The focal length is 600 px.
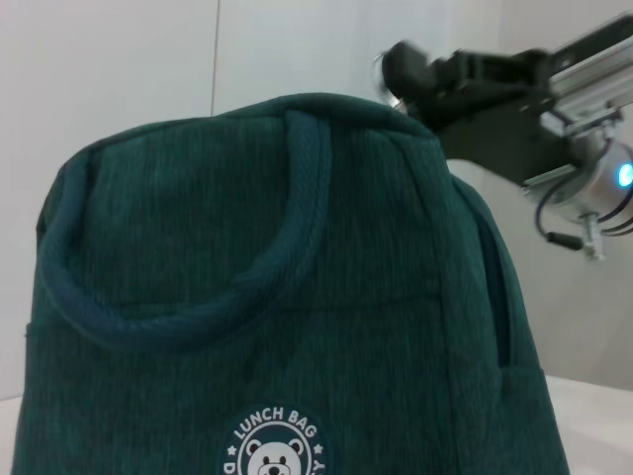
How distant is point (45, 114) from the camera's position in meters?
0.48

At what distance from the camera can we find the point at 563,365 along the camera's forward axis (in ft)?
4.26

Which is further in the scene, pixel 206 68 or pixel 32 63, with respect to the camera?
pixel 206 68

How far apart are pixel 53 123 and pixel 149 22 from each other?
0.14 metres

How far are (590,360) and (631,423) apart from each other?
81.1 centimetres

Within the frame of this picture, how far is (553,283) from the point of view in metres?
1.32

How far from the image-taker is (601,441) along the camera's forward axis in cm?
47.0

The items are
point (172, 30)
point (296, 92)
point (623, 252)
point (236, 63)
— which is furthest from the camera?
point (623, 252)

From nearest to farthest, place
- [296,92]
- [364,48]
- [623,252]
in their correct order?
[296,92]
[364,48]
[623,252]

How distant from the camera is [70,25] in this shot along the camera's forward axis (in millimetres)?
485

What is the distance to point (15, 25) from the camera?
0.45 m

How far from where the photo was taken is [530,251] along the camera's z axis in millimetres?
1341

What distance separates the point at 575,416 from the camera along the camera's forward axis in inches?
20.97

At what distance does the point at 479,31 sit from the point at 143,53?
2.965 feet

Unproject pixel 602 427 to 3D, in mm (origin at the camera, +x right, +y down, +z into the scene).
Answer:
(243, 156, 506)

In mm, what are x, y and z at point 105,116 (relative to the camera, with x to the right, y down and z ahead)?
(-176, -107, 523)

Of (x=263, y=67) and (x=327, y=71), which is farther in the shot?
(x=327, y=71)

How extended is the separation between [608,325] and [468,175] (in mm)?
425

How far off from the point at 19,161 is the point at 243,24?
299mm

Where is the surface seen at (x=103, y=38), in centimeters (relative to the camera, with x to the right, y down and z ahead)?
(-17.4, -17.0, 51.1)

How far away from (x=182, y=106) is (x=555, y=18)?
3.366 ft

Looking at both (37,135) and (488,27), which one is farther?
(488,27)

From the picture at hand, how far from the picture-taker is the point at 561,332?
130.1 centimetres
